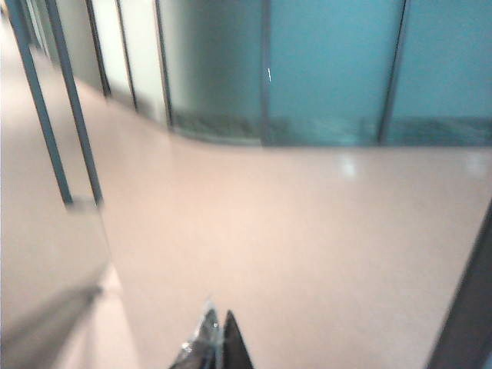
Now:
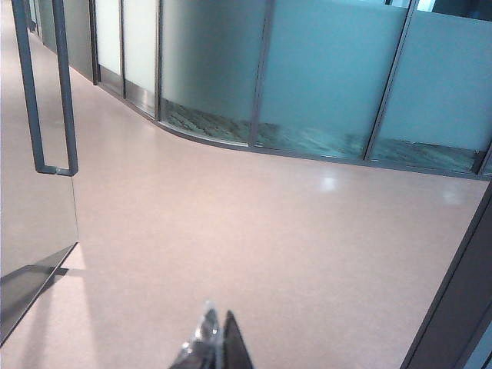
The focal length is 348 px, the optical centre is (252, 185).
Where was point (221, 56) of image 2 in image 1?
[224, 56]
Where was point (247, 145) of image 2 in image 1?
[259, 141]
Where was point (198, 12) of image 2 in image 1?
[196, 16]
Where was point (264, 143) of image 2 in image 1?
[276, 136]
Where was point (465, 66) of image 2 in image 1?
[475, 33]
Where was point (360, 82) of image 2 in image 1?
[367, 64]
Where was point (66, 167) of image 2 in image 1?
[91, 195]
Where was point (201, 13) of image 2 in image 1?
[198, 16]
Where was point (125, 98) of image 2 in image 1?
[136, 108]
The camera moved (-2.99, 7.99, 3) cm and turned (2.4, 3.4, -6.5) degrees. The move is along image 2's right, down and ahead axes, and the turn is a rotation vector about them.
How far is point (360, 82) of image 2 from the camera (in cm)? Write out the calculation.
In image 1: (367, 64)
Lens distortion: small
Without the rotation = (367, 64) rotated by (-2.4, -3.4, 6.5) degrees = (355, 94)
Shift in y = 94 - 82 = 12 px
Pixels from centre = 94 - 185 = -91 px
Depth = (focal length * move down - pixels from centre * move ahead) / shift = (348 * 7.99 - (-91) * 3) / 12 = (2780.52 - (-273)) / 12 = 3053.52 / 12 = 254.5 cm
